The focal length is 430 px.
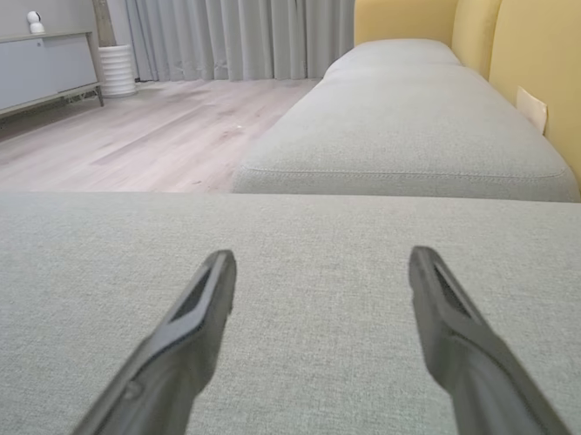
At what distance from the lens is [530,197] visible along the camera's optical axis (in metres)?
0.61

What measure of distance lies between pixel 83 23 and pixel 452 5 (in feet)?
9.04

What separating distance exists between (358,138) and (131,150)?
5.314ft

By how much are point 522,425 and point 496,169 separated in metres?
0.63

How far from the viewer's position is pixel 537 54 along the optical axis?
3.102ft

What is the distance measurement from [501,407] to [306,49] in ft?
13.14

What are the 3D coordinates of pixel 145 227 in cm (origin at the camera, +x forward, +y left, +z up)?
(41.6, 13.8, -1.0)

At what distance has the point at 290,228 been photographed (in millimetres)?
391

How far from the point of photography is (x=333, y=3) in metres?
3.56

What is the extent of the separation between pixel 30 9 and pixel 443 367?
3677mm

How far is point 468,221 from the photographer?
38.9cm

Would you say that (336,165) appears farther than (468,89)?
No

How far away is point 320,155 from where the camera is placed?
2.296 ft

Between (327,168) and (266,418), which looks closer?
(266,418)

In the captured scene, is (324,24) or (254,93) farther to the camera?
(324,24)

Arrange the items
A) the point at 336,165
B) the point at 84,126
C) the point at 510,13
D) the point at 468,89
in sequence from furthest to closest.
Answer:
the point at 84,126 → the point at 510,13 → the point at 468,89 → the point at 336,165

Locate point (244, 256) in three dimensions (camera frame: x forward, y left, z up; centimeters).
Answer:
(34.8, 3.7, -3.1)

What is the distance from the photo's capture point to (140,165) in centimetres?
184.8

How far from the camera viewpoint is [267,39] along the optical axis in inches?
149.45

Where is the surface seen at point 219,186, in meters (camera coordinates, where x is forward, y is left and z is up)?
(1.579, 0.255, 0.112)

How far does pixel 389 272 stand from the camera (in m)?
0.31

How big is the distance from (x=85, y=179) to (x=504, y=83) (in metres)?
1.55

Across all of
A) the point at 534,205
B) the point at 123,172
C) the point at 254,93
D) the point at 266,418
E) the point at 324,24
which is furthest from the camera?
the point at 324,24
